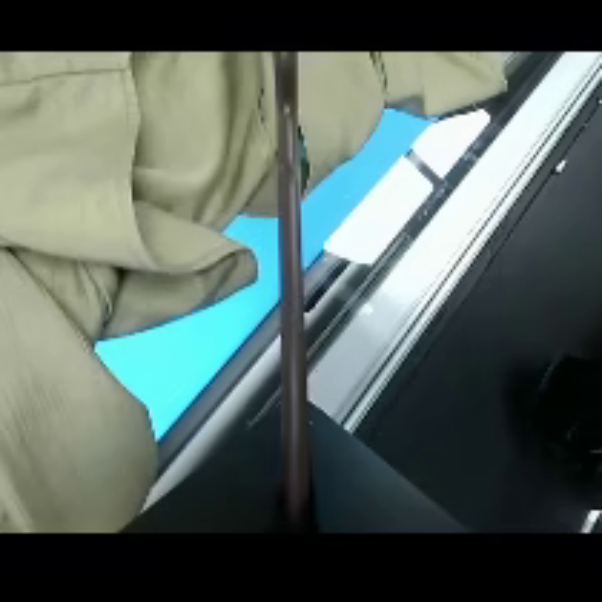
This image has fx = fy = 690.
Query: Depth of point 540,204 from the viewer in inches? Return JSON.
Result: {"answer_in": 19.4}
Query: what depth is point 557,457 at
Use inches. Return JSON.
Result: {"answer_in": 16.7}
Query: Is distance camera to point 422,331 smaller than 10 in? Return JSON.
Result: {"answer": false}
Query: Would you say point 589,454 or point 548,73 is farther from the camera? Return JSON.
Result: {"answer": "point 548,73"}
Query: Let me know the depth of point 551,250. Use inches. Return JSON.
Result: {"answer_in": 19.0}
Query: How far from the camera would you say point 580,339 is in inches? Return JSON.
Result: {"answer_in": 18.3}
